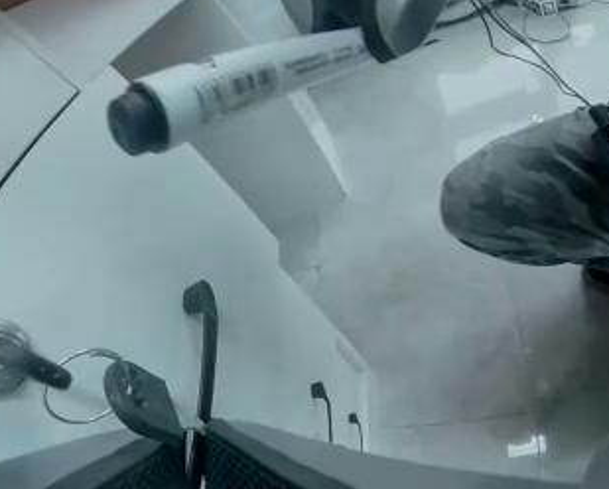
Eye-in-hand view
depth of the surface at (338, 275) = 78.2 cm
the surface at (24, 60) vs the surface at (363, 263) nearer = The surface at (24, 60)
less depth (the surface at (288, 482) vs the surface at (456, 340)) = The surface at (288, 482)
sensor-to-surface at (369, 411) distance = 49.9 cm
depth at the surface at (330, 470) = 6.8 cm
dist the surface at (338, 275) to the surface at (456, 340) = 31.3 cm
